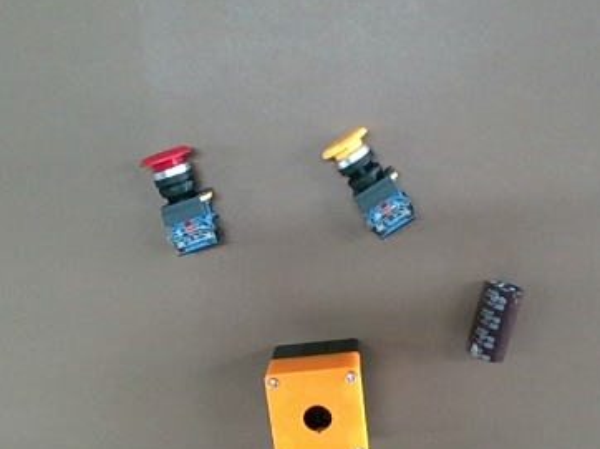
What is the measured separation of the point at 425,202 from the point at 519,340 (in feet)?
0.470

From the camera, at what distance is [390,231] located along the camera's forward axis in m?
0.487

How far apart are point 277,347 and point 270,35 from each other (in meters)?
0.248

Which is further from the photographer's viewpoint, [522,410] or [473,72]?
[522,410]

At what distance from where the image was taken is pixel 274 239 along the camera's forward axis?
52.2 cm

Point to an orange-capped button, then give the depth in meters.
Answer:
[372,184], 0.483 meters

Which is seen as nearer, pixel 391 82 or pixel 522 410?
pixel 391 82

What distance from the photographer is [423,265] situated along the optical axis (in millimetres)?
516

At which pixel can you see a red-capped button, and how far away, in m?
(179, 206), 0.494 m

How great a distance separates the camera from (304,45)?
493mm

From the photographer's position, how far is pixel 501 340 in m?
0.494

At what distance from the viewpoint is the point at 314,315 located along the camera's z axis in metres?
0.531

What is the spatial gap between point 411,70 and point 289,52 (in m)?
0.094

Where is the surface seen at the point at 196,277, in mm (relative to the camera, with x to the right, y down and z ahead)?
(-84, 44, 532)

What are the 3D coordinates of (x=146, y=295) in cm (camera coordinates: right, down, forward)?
(-12.5, 5.9, 53.9)

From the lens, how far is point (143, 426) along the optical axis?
56.1 cm

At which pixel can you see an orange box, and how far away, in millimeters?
[315,405], 478 millimeters

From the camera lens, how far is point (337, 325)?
0.531 m

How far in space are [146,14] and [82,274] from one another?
21.1 centimetres

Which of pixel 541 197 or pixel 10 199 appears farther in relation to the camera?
pixel 10 199
